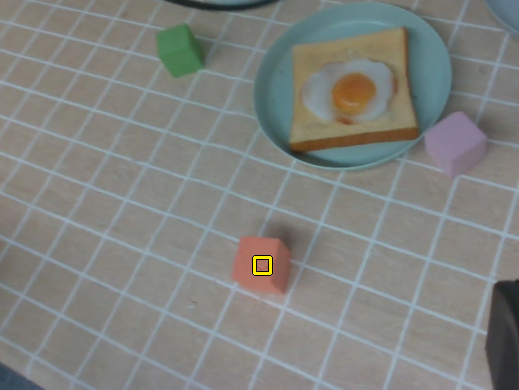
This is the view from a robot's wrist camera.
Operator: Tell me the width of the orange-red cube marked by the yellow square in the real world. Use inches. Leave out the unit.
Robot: 1.9
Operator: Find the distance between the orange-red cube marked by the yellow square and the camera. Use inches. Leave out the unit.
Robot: 16.0
